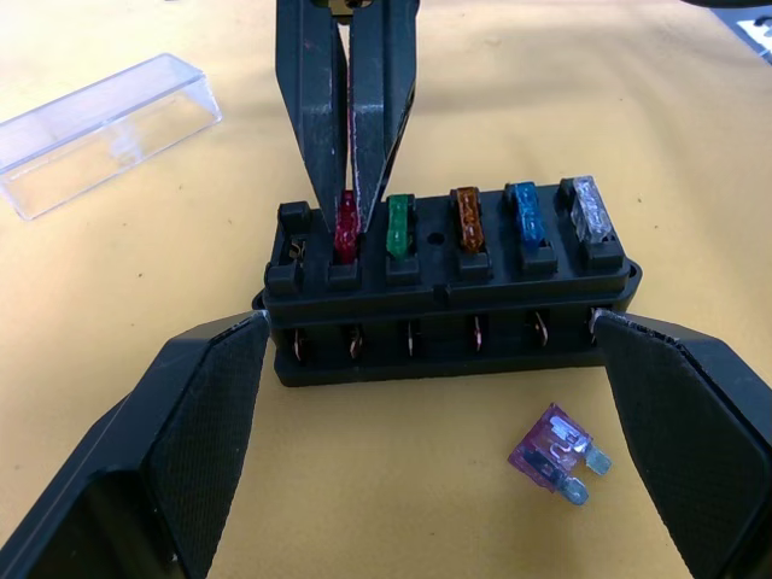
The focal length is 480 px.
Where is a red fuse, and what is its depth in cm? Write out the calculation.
Pixel: (346, 228)
Endpoints: (343, 263), (350, 191)
Size in pixels = √((350 - 343)² + (263 - 191)²) = 72 px
Actual size ≈ 2.0 cm
Distance from the camera = focal length × actual size / size in pixels = 480 × 2.0 / 72 = 13.3 cm
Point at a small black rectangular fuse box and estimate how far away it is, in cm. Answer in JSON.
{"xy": [502, 302], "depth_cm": 11.9}
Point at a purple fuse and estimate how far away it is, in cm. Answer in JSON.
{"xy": [556, 443], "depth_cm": 11.4}
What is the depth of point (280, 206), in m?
0.131
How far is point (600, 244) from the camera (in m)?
0.115
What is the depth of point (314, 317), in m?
0.121
